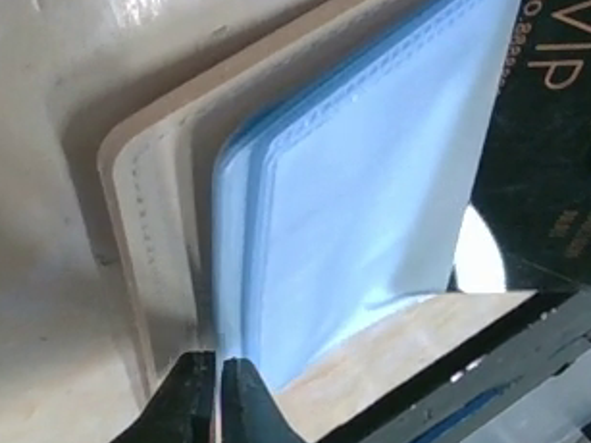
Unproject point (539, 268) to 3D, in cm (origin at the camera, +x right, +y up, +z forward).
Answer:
(5.4, -1.1, 19.4)

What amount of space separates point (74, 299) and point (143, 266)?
0.014m

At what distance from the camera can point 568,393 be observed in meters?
0.571

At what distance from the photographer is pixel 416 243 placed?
0.564 ft

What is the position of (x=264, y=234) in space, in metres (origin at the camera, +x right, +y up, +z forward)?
(-0.005, -0.002, 0.126)

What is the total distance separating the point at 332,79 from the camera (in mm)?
116

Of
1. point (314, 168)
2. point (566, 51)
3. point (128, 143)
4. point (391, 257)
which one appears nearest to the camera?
point (128, 143)

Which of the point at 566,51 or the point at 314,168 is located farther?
the point at 566,51

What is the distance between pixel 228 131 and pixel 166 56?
0.055 feet

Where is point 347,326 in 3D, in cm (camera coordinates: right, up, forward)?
(1.1, -2.3, 17.9)

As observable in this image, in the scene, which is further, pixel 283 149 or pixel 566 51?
pixel 566 51

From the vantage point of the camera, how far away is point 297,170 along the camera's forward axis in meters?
0.122

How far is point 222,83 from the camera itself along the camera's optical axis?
105mm

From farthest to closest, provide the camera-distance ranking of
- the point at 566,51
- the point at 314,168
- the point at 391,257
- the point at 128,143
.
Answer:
the point at 391,257 > the point at 566,51 > the point at 314,168 > the point at 128,143

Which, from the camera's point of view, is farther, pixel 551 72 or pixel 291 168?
pixel 551 72

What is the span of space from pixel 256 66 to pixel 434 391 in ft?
0.839

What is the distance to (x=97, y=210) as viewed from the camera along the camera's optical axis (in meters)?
0.113

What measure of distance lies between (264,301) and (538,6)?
0.064 metres

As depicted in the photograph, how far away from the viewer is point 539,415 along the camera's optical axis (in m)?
0.574

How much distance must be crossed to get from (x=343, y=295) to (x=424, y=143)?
0.122 ft

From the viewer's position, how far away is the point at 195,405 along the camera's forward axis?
11.5 cm

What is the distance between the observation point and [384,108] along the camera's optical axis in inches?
5.01
